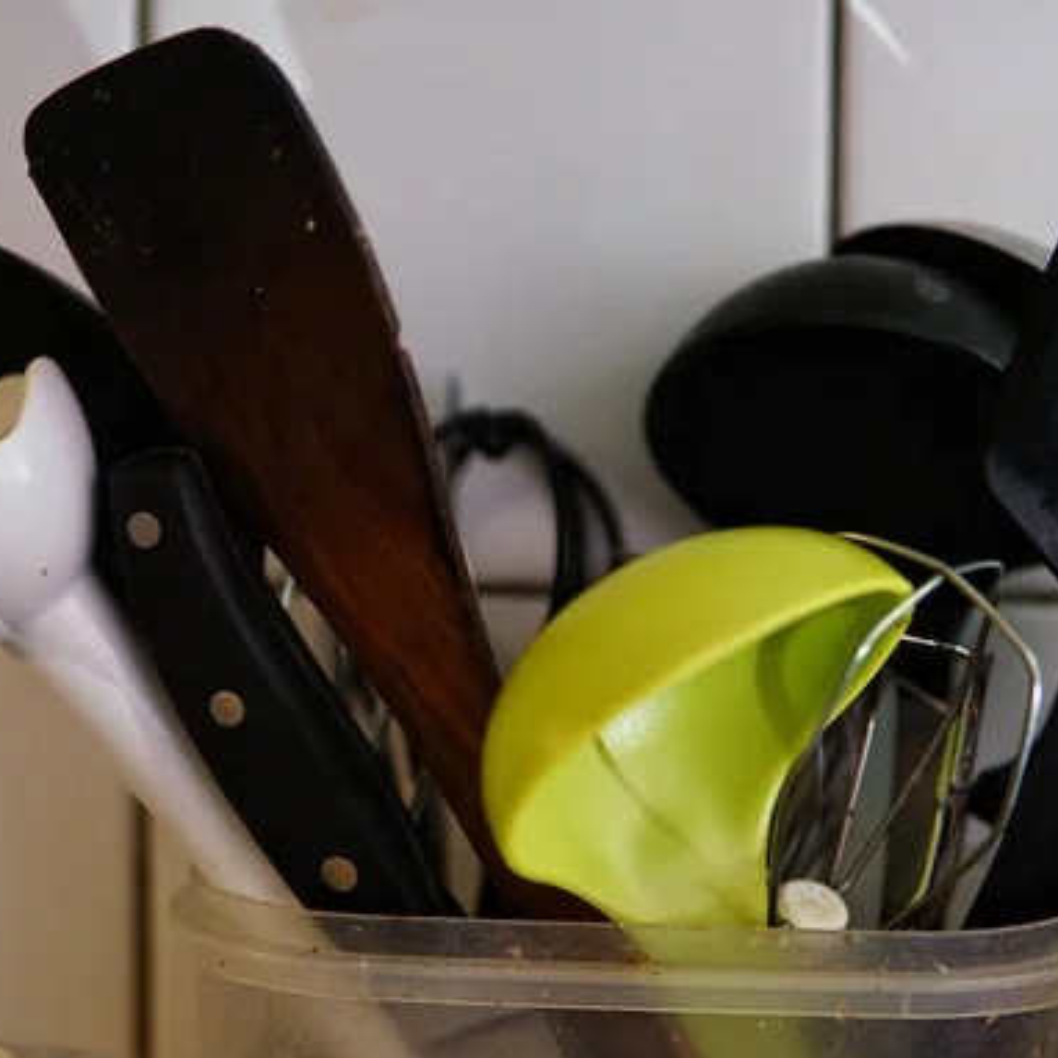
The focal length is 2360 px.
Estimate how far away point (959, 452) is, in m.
0.502
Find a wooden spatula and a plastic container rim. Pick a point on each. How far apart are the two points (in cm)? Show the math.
Wooden spatula: at (283, 364), depth ≈ 44.9 cm
Plastic container rim: at (646, 959), depth ≈ 44.4 cm
Offset in the image plane ≈ 13.2 cm
Depth offset = 44.9 − 44.4 = 0.5 cm
Total distance = √(offset in the image plane² + depth offset²) = √(13.2² + 0.5²) = 13.2 cm
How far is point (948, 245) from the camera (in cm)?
51.3
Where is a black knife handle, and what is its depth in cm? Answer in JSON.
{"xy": [258, 699], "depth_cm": 45.0}
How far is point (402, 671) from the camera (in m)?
0.457
